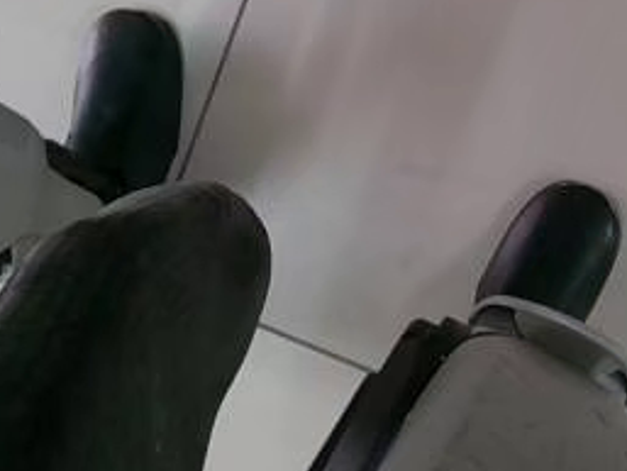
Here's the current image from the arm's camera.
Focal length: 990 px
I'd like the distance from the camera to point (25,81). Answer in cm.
~69.0 centimeters
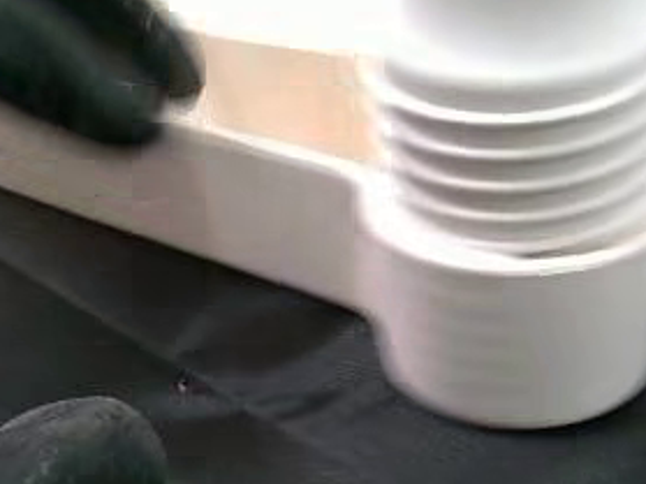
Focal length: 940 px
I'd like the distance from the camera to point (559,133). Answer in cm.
~14.8 centimeters
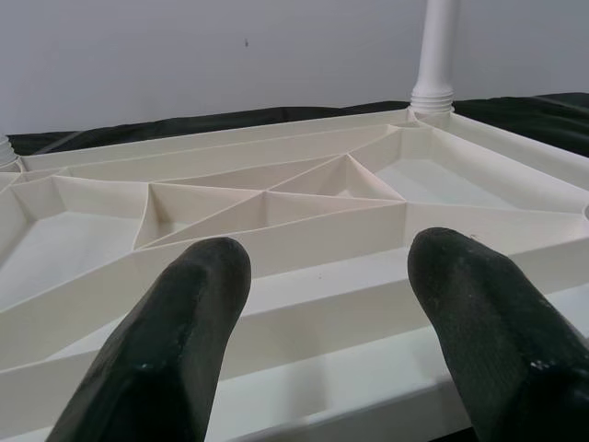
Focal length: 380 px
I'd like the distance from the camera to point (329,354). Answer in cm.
~16.3 centimeters
